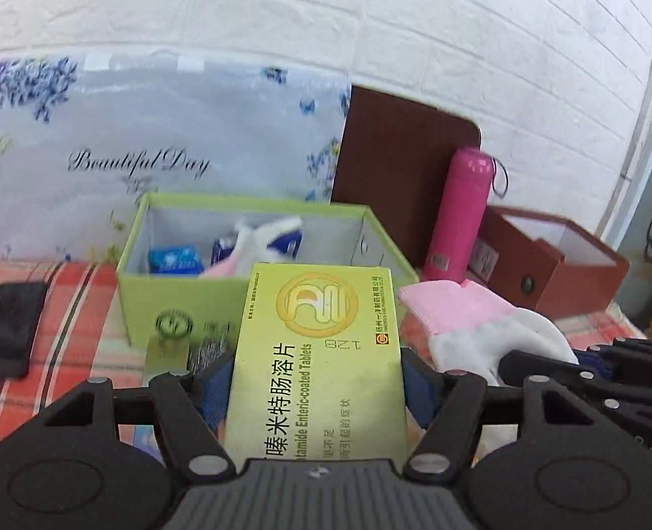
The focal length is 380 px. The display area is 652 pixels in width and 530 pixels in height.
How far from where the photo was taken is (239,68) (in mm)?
358

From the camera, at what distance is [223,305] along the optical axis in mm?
313

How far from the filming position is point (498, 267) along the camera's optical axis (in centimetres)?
52.8

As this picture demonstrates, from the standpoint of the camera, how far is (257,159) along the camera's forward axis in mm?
418

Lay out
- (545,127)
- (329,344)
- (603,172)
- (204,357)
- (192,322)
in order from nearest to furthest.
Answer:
1. (329,344)
2. (204,357)
3. (192,322)
4. (545,127)
5. (603,172)

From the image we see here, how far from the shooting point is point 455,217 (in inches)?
19.11

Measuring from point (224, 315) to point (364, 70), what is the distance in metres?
0.328

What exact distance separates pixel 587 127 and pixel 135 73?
29.27 inches

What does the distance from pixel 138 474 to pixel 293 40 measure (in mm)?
436

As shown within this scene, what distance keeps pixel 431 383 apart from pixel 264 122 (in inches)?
14.23

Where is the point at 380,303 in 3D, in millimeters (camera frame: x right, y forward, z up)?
(22, 153, -16)

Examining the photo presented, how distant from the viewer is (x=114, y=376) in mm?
283

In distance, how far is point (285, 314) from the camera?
0.147m

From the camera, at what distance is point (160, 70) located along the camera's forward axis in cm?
33.0

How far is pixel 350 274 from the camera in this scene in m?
0.162

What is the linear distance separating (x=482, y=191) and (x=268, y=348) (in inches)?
16.51

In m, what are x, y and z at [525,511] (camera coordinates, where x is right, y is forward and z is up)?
(0.031, 0.043, -0.038)

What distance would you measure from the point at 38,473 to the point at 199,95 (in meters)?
0.393

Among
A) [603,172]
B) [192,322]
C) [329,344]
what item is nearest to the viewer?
[329,344]

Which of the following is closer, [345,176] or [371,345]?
[371,345]

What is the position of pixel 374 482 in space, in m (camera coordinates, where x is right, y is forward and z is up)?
(0.008, 0.055, -0.036)

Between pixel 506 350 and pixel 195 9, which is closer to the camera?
pixel 506 350

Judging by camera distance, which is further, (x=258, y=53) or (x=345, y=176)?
(x=345, y=176)
